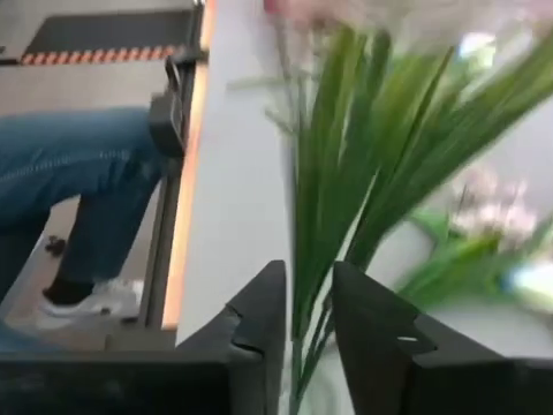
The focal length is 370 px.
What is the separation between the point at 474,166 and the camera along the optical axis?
1.236ft

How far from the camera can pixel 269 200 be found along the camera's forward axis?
1.194ft

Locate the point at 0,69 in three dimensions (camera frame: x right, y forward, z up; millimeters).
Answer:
(-1456, 1947, 726)

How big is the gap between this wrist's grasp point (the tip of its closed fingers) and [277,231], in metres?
0.236

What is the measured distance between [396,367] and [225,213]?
0.996 ft

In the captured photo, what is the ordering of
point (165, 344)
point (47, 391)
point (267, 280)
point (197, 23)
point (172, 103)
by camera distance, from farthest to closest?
point (197, 23)
point (172, 103)
point (165, 344)
point (267, 280)
point (47, 391)

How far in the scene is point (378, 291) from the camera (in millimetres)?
83

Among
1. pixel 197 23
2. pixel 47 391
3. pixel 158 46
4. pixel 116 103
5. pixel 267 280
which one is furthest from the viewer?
pixel 158 46

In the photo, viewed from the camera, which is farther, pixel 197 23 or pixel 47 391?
pixel 197 23

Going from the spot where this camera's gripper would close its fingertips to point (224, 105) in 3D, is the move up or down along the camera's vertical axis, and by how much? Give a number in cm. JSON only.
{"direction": "up", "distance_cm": 14.0}

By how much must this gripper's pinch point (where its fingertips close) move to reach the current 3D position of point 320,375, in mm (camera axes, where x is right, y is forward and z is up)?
(22, 166, -105)

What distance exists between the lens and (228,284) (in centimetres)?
31.8

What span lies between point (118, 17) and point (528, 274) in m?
2.503

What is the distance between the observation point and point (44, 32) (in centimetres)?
213.7

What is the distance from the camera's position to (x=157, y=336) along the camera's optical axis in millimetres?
294

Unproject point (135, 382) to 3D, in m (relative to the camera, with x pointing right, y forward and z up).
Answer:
(-0.013, 0.035, -0.017)

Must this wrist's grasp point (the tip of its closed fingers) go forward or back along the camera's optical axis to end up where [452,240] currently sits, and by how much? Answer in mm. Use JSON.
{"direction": "forward", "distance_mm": 199}

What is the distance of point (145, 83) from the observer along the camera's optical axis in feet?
5.977

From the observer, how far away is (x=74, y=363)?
3.4 centimetres

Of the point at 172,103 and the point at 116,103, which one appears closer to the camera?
the point at 172,103

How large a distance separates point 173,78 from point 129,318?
309 millimetres

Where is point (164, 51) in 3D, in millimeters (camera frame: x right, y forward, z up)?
(-597, 1974, 828)

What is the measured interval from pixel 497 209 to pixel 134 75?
1.903 metres

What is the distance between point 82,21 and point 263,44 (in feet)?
7.203

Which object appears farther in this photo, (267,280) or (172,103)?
(172,103)

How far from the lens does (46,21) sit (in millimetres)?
2200

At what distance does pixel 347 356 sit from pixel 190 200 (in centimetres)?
29.7
